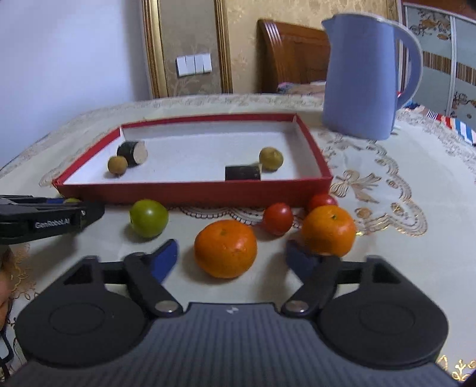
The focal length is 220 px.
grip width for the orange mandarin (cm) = 4.4
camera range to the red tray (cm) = 20.2
